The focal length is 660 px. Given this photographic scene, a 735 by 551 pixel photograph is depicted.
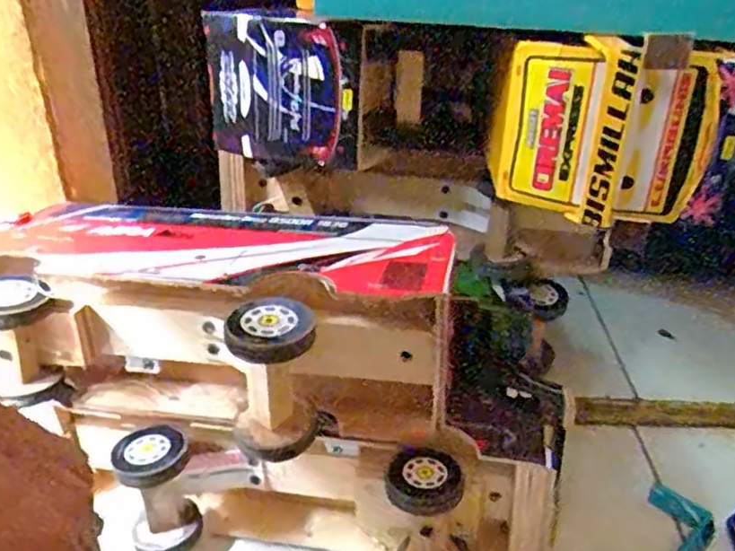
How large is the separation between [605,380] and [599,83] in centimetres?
35.4

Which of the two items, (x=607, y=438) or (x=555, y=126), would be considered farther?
(x=607, y=438)

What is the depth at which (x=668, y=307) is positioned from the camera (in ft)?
2.468

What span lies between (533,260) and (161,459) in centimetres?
35.4

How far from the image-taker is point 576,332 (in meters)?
0.695

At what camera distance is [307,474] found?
483 mm

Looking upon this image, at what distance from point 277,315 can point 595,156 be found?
0.217 m

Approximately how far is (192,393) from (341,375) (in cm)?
11.3

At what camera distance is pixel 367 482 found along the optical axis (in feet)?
1.513

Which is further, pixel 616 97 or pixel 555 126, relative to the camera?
pixel 555 126

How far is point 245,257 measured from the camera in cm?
44.8

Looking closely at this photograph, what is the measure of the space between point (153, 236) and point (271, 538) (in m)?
0.243

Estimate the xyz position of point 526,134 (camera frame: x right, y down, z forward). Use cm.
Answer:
(10.5, -9.4, 43.3)

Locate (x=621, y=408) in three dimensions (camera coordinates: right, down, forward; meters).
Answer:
(0.243, 0.127, 0.624)

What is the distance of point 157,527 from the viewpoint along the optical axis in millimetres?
477

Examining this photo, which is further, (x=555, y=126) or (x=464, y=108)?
(x=464, y=108)

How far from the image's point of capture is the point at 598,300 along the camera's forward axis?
2.410ft

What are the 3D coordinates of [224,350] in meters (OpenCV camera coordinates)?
(-0.096, 0.051, 0.447)

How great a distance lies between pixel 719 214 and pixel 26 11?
63.8 centimetres

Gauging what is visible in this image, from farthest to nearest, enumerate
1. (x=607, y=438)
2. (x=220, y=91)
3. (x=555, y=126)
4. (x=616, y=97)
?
(x=607, y=438), (x=220, y=91), (x=555, y=126), (x=616, y=97)

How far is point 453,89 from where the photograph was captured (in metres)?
0.521

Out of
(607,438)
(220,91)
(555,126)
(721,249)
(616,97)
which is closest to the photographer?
(616,97)

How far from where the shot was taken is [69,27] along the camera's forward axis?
0.507m
